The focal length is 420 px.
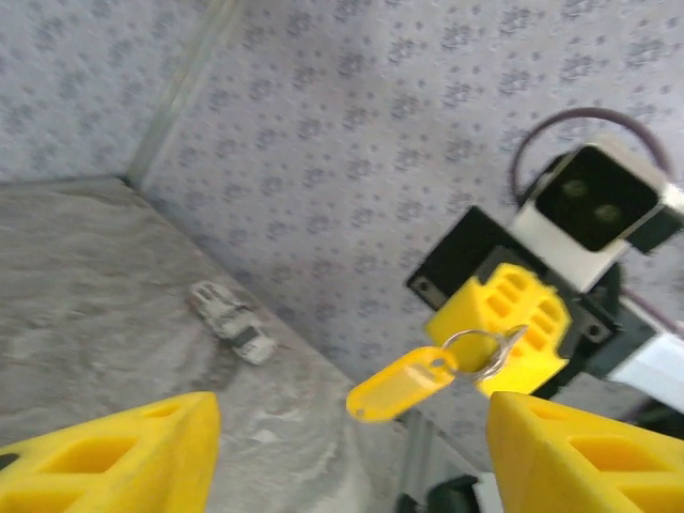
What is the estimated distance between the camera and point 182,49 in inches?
29.24

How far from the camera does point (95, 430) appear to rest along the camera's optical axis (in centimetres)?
7.2

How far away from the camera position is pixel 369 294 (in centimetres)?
79.6

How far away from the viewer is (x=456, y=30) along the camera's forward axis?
0.652 meters

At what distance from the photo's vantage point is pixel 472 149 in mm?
688

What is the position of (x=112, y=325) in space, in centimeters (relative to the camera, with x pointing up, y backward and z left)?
(-8.8, -53.6, 30.2)

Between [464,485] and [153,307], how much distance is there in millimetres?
473

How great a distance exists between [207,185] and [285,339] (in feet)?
1.140

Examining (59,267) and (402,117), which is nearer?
(59,267)

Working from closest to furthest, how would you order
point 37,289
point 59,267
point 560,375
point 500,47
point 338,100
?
point 560,375 → point 37,289 → point 59,267 → point 500,47 → point 338,100

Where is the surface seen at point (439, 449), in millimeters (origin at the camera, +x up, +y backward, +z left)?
(-353, -766, -170)

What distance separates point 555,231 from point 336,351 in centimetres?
66.6

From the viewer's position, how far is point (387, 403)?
0.162 m

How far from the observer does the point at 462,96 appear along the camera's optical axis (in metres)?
0.674

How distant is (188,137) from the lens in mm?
819

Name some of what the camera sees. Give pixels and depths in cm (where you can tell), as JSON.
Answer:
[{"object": "keyring", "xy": [478, 348]}, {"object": "yellow oblong tag", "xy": [403, 386], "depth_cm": 15.6}]

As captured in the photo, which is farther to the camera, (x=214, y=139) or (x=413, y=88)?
(x=214, y=139)

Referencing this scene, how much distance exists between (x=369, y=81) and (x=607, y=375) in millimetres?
569
